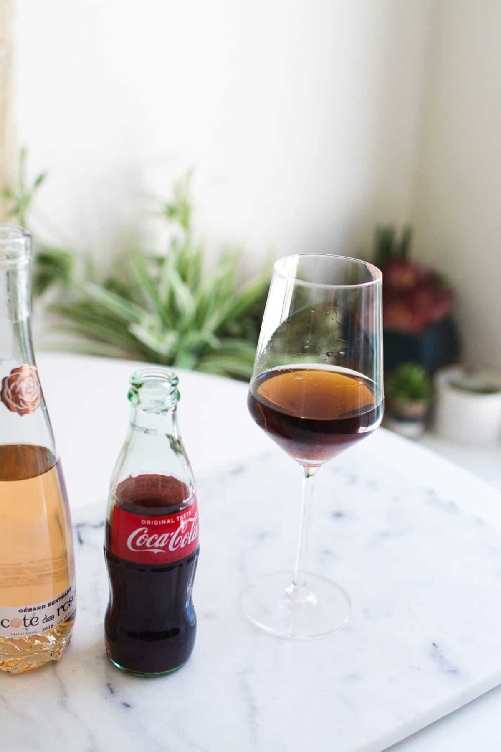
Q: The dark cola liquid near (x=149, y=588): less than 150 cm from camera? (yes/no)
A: yes
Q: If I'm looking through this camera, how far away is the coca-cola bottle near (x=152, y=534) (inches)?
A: I'd estimate 27.0 in.
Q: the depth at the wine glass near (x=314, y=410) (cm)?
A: Maybe 73.2 cm.
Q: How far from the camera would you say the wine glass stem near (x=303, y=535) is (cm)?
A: 78.3 cm or so.
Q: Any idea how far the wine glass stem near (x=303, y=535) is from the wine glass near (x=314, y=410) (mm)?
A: That's roughly 100 mm.
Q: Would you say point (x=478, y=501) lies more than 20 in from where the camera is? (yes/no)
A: yes
